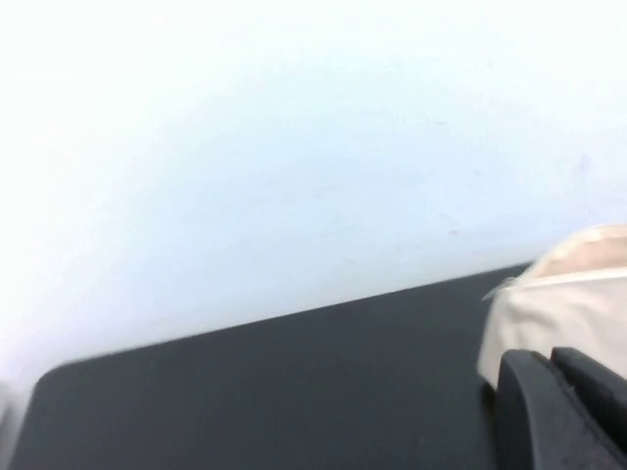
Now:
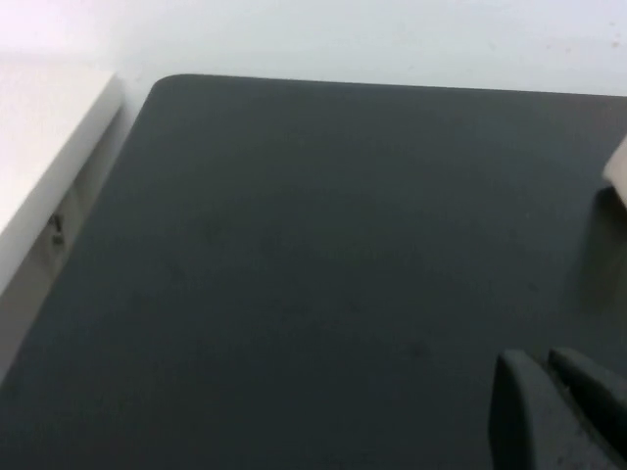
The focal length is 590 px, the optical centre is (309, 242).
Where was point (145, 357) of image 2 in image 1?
out of view
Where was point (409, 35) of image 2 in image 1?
[273, 272]
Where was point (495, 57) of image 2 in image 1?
[356, 269]
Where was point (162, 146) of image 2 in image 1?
[47, 466]
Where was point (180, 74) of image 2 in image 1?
[58, 367]
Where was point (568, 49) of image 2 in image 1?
[416, 247]
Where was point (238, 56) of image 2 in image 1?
[116, 332]
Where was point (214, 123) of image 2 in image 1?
[100, 419]
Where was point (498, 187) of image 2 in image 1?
[389, 413]
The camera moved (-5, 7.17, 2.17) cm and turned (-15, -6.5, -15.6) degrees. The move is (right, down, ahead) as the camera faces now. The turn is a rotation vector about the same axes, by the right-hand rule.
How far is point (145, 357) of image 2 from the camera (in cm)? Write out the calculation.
Same point in image 1: out of view, so can't triangulate
Estimated depth ≈ 31.0 cm
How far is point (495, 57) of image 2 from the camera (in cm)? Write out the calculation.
Same point in image 1: (356, 269)
Lens distortion: small
With the camera's turn undone = (356, 269) rotated by (15, 6.5, 15.6) degrees = (438, 135)
Shift in y = 135 - 57 = 78 px
Pixels from centre = 135 - 242 = -107 px
Depth = (focal length × move down - pixels from centre × move ahead) / shift = (590 × 7.17 - (-107) × 2.17) / 78 = (4230.3 - (-232.19)) / 78 = 4462.49 / 78 = 57.2 cm
